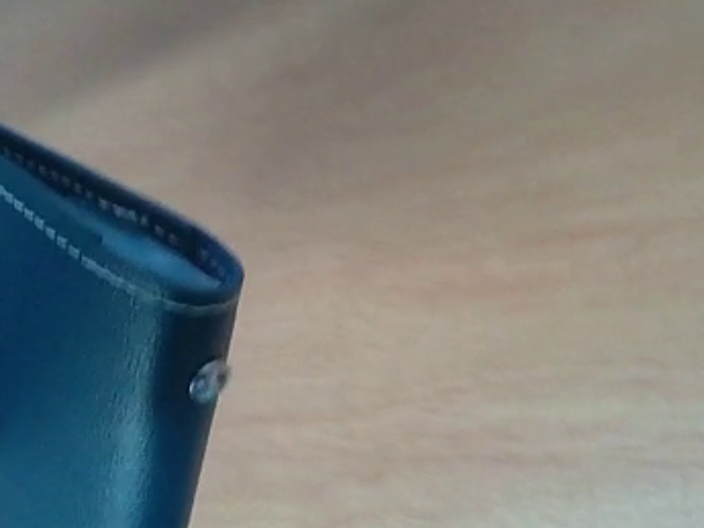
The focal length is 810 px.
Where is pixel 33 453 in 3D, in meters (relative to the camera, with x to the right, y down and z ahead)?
(-0.055, 0.033, 0.134)

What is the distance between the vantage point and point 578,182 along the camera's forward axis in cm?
21.7

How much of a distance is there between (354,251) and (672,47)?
0.355 feet

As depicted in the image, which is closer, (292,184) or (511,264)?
(511,264)

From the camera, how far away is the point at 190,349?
4.50 inches

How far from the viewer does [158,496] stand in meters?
0.12

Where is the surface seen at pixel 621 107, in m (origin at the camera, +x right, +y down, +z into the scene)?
(0.068, -0.039, 0.209)

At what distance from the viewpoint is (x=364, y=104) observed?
0.832 feet

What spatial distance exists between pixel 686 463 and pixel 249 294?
15.2 centimetres

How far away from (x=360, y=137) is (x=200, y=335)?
0.15 metres

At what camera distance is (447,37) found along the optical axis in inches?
9.27

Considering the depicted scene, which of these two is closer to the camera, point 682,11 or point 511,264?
point 682,11

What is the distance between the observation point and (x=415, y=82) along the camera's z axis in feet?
0.80

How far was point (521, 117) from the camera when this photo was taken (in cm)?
22.4

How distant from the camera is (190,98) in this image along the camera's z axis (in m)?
0.30

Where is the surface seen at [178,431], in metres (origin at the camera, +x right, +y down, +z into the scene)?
(-0.026, 0.025, 0.120)

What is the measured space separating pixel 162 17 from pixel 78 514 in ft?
0.73

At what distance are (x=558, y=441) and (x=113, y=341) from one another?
0.484 feet

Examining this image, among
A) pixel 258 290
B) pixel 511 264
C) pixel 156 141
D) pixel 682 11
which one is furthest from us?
pixel 156 141

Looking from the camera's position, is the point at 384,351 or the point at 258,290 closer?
the point at 384,351

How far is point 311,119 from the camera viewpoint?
0.874 ft

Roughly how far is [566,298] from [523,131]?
0.05 metres

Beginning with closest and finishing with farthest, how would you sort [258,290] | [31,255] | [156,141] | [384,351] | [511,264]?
[31,255]
[511,264]
[384,351]
[258,290]
[156,141]
